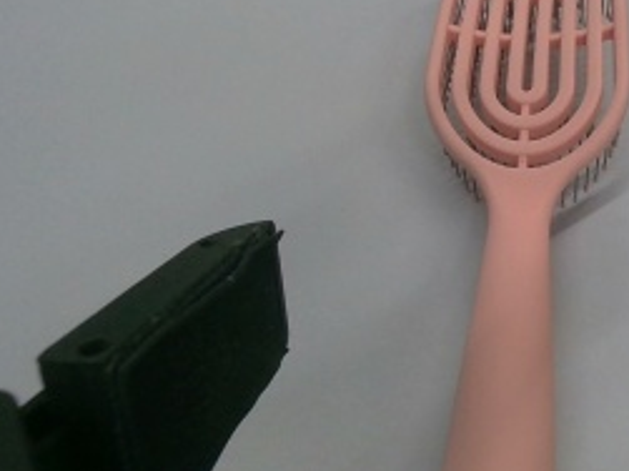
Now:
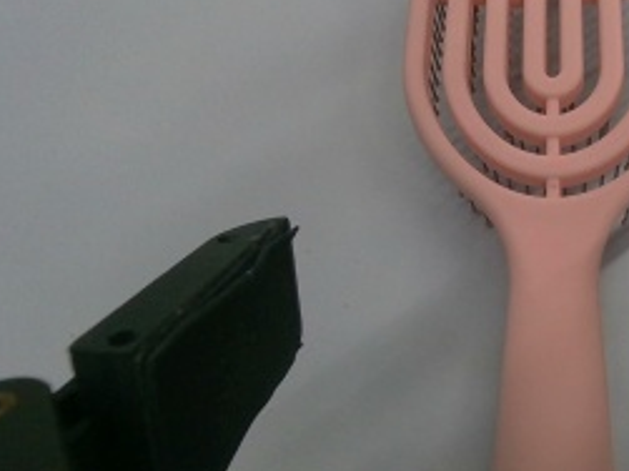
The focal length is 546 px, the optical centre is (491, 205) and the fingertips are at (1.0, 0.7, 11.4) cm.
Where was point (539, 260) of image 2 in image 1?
[510, 208]
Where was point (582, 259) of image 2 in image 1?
[541, 215]
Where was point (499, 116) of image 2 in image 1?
[488, 114]
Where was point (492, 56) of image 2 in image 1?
[486, 77]
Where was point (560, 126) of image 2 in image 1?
[529, 122]
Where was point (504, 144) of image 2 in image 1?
[490, 132]
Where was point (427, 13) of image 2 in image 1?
[443, 48]
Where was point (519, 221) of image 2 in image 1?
[497, 182]
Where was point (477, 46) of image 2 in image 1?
[477, 68]
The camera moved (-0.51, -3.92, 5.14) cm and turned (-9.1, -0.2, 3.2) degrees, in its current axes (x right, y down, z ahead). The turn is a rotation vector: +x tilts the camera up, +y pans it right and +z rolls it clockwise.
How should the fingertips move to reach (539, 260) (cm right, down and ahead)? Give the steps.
Match in image 1: (510, 208)
Lens distortion: small
With the camera's turn undone = (510, 208) rotated by (9.1, 0.2, -3.2) degrees = (510, 120)
Disparity in y = 120 - 260 = -140 px
Pixels from centre = 120 - 205 = -85 px
Depth = (focal length × move down - pixels from centre × move ahead) / disparity = (546 × (-3.92) - (-85) × 5.14) / (-140) = (-2140.32 - (-436.9)) / (-140) = -1703.42 / (-140) = 12.2 cm
Right of the camera = (x - centre x) × depth / focal length = (539 - 491) × 12.2 / 546 = 1.1 cm
Down from the camera = (y - centre y) × depth / focal length = (260 - 205) × 12.2 / 546 = 1.2 cm
Offset = (right, down, depth) - fingertips = (1.1, 1.2, 12.2) - (1.0, 0.7, 11.4) = (0.1, 0.5, 0.8) cm
Between the fingers? maybe
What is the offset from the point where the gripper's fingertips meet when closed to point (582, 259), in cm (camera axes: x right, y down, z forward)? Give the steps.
Match in image 1: (541, 215)
Lens distortion: small
With the camera's turn undone = (541, 215) rotated by (9.1, 0.2, -3.2) degrees = (541, 125)
Disparity in y = 125 - 259 = -134 px
Pixels from centre = 125 - 205 = -80 px
Depth = (focal length × move down - pixels from centre × move ahead) / disparity = (546 × (-3.92) - (-80) × 5.14) / (-134) = (-2140.32 - (-411.2)) / (-134) = -1729.12 / (-134) = 12.9 cm
Right of the camera = (x - centre x) × depth / focal length = (582 - 491) × 12.9 / 546 = 2.2 cm
Down from the camera = (y - centre y) × depth / focal length = (259 - 205) × 12.9 / 546 = 1.3 cm
Offset = (right, down, depth) - fingertips = (2.2, 1.3, 12.9) - (1.0, 0.7, 11.4) = (1.2, 0.6, 1.5) cm
Between the fingers? maybe
